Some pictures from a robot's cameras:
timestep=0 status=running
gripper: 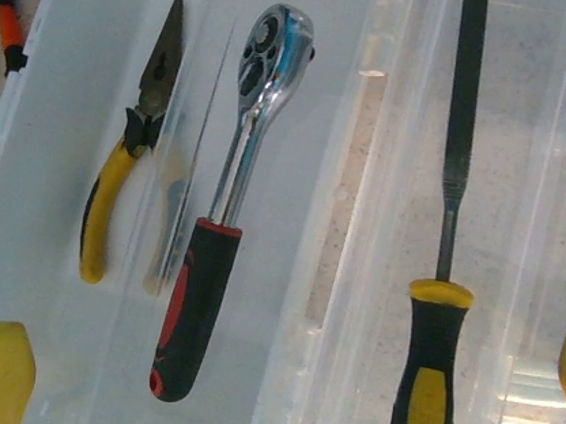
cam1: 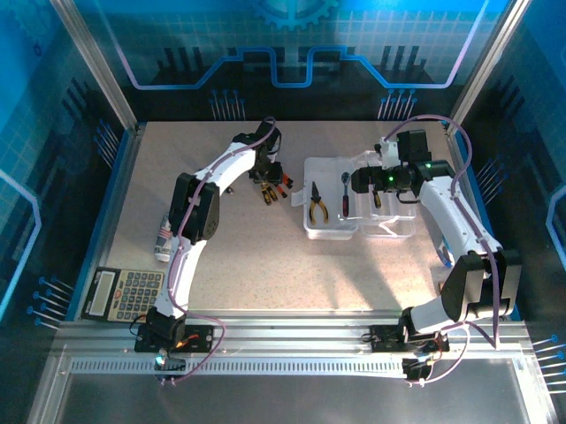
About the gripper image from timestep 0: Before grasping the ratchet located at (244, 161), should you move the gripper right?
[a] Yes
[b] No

b

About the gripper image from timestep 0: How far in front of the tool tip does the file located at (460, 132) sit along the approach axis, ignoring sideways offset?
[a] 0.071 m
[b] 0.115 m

a

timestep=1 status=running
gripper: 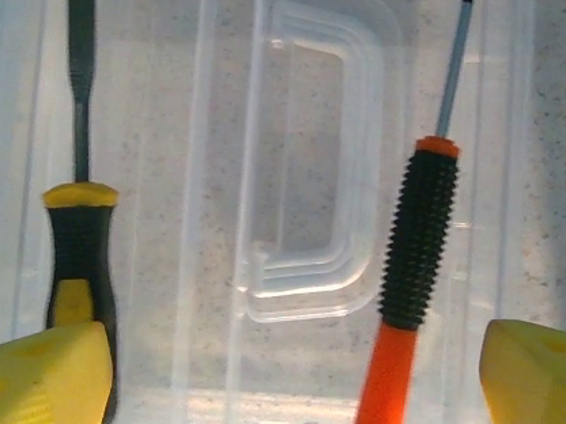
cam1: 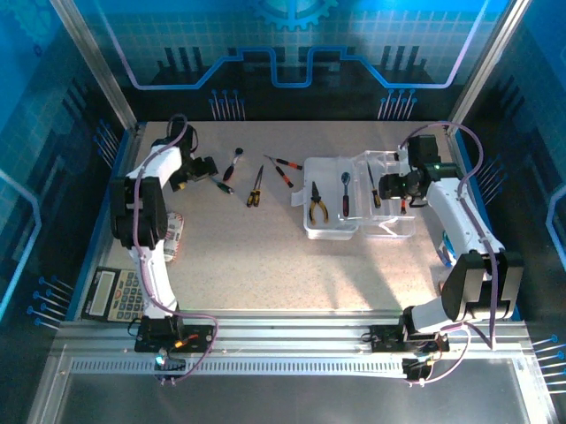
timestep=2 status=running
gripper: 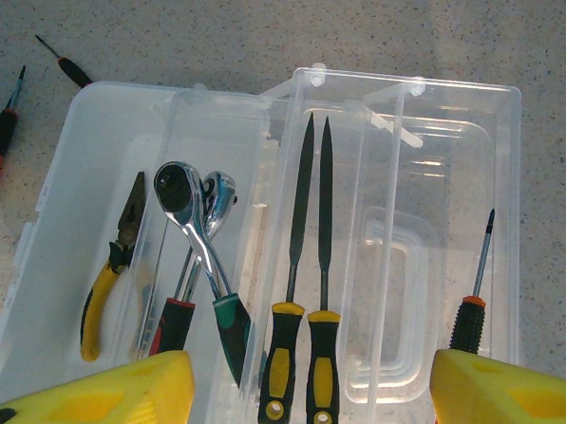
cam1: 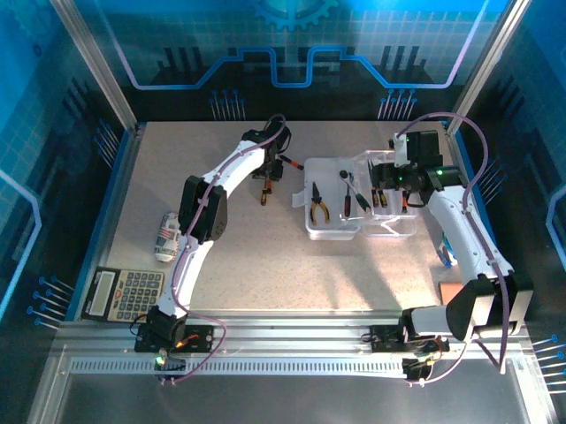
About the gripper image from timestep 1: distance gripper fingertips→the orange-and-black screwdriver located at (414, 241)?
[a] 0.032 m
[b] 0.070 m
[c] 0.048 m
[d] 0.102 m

c

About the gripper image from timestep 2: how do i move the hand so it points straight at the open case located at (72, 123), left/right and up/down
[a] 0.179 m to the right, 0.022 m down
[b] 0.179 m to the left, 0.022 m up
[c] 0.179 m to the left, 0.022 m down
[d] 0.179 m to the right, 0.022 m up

b

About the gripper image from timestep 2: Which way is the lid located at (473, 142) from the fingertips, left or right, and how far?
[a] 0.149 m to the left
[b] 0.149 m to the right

b

